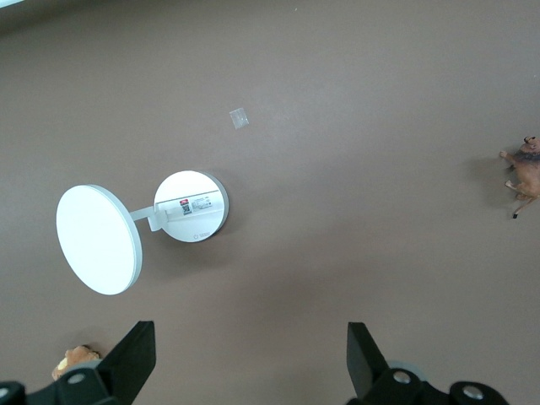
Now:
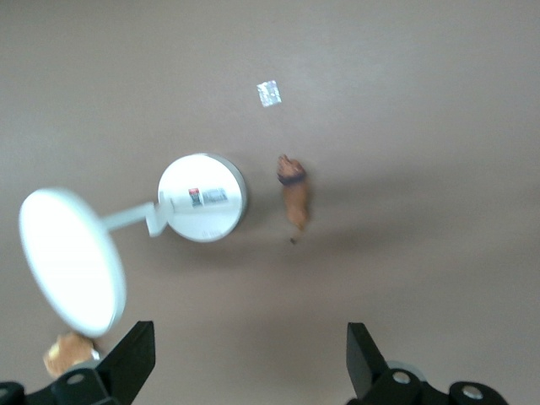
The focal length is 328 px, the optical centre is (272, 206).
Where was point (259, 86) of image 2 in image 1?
[231, 113]
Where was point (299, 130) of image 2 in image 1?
[266, 144]
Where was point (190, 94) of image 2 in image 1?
[176, 123]
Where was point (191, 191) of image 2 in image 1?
[181, 202]
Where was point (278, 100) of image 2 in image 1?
[247, 123]
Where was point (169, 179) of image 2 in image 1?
[162, 193]
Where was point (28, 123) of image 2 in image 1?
[39, 159]
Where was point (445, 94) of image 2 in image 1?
[375, 107]
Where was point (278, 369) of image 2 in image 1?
[269, 355]
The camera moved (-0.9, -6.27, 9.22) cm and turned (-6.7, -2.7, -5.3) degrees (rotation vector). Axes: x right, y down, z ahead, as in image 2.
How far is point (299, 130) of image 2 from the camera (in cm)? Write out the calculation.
In image 1: (266, 144)
Lens distortion: small
With the camera's turn undone = (266, 144) rotated by (6.7, 2.7, 5.3) degrees = (289, 104)
Shift in y = 104 − 130 = -26 px
Pixels from centre = 104 − 206 = -102 px
Depth = (focal length × move down − pixels from centre × move ahead) ÷ shift = (328 × (-6.27) − (-102) × 9.22) ÷ (-26) = (-2056.56 − (-940.44)) ÷ (-26) = -1116.12 ÷ (-26) = 42.9 cm
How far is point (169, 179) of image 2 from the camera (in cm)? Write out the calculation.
In image 1: (162, 193)
Lens distortion: small
With the camera's turn undone = (162, 193) rotated by (6.7, 2.7, 5.3) degrees = (181, 145)
Shift in y = 145 − 179 = -34 px
Pixels from centre = 145 − 206 = -61 px
Depth = (focal length × move down − pixels from centre × move ahead) ÷ shift = (328 × (-6.27) − (-61) × 9.22) ÷ (-34) = (-2056.56 − (-562.42)) ÷ (-34) = -1494.14 ÷ (-34) = 43.9 cm
